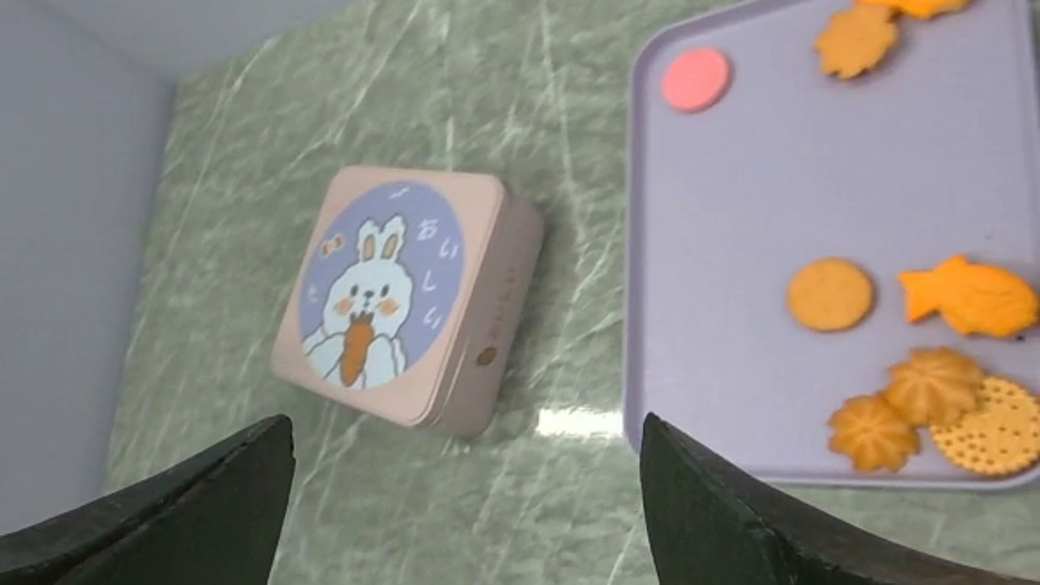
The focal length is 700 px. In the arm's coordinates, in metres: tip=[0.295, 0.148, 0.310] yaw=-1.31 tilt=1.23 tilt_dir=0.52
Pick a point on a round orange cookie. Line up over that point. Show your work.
Round orange cookie: pixel (830, 291)
Going straight down, the gripper lands at: (793, 503)
Error right in the image ≈ 0.035 m
Error up in the image ≈ 0.114 m
Image right, in the arm's axes = (cos(yaw), sin(yaw)) = (cos(-1.31), sin(-1.31)) = (0.258, -0.966)
Image up, in the arm's axes = (-sin(yaw), cos(yaw)) = (0.966, 0.258)
Move = error right × image right + error up × image up = 0.035 × (0.258, -0.966) + 0.114 × (0.966, 0.258) = (0.119, -0.004) m
Target = tip + move = (0.295, 0.148) + (0.119, -0.004) = (0.414, 0.144) m
Length of the move = √(0.119² + (-0.004)²) = 0.119 m
Lined up before moving (within 0.02 m)? 0.119 ≥ 0.02, so no
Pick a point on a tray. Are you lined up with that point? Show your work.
Tray: pixel (895, 169)
Going straight down, the gripper lands at: (793, 503)
Error right in the image ≈ 0.075 m
Error up in the image ≈ 0.181 m
Image right, in the arm's axes = (cos(yaw), sin(yaw)) = (cos(-1.31), sin(-1.31)) = (0.258, -0.966)
Image up, in the arm's axes = (-sin(yaw), cos(yaw)) = (0.966, 0.258)
Move = error right × image right + error up × image up = 0.075 × (0.258, -0.966) + 0.181 × (0.966, 0.258) = (0.194, -0.026) m
Target = tip + move = (0.295, 0.148) + (0.194, -0.026) = (0.489, 0.122) m
Length of the move = √(0.194² + (-0.026)²) = 0.196 m
Lined up (within 0.02 m)? 0.196 ≥ 0.02, so no
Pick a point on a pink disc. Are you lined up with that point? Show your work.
Pink disc: pixel (695, 80)
Going straight down, the gripper lands at: (793, 503)
Error right in the image ≈ -0.029 m
Error up in the image ≈ 0.275 m
Image right, in the arm's axes = (cos(yaw), sin(yaw)) = (cos(-1.31), sin(-1.31)) = (0.258, -0.966)
Image up, in the arm's axes = (-sin(yaw), cos(yaw)) = (0.966, 0.258)
Move = error right × image right + error up × image up = -0.029 × (0.258, -0.966) + 0.275 × (0.966, 0.258) = (0.258, 0.099) m
Target = tip + move = (0.295, 0.148) + (0.258, 0.099) = (0.553, 0.247) m
Length of the move = √(0.258² + 0.099²) = 0.276 m
Lined up (within 0.02 m)? 0.276 ≥ 0.02, so no
